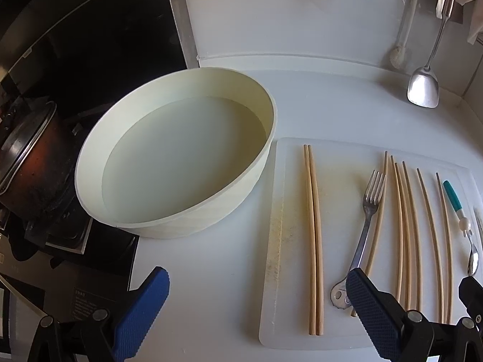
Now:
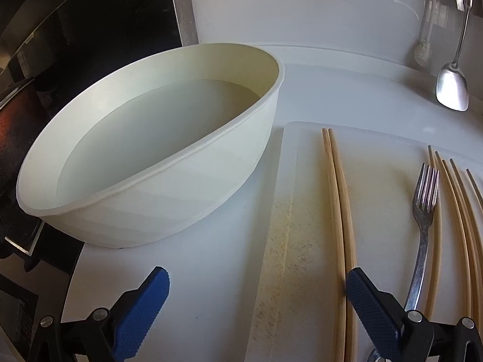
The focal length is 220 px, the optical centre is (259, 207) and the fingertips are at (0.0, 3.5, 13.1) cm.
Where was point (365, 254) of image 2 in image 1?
[327, 232]
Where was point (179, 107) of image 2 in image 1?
[193, 127]
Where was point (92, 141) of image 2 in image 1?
[123, 156]
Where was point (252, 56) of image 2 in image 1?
[248, 85]
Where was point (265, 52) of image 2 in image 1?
[258, 82]
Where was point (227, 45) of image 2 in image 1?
[226, 72]
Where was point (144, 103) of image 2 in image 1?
[160, 120]
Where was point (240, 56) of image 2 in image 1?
[237, 82]
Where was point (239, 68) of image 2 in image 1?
[238, 90]
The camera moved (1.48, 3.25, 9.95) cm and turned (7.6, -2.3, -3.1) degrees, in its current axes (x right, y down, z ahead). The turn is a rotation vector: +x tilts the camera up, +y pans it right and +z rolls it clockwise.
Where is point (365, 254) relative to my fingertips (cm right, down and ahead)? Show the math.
Same point in image 1: (327, 232)
Lens distortion: too large to triangulate
Depth ≈ 13.0 cm
Right of the camera ≈ 7.0 cm
Down from the camera ≈ 3.1 cm
From the fingertips = (right, down, depth) − fingertips = (7.0, 3.1, 13.0) − (0.0, 3.5, 13.1) = (7.0, -0.4, -0.1) cm
If I closed now, would that point be between the fingertips? no
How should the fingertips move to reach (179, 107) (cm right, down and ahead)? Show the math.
Same point in image 1: (193, 127)
Lens distortion: too large to triangulate
Depth ≈ 23.0 cm
Right of the camera ≈ -9.5 cm
Down from the camera ≈ -11.9 cm
From the fingertips = (right, down, depth) − fingertips = (-9.5, -11.9, 23.0) − (0.0, 3.5, 13.1) = (-9.5, -15.4, 9.9) cm
If I closed now, would that point be between the fingertips? no
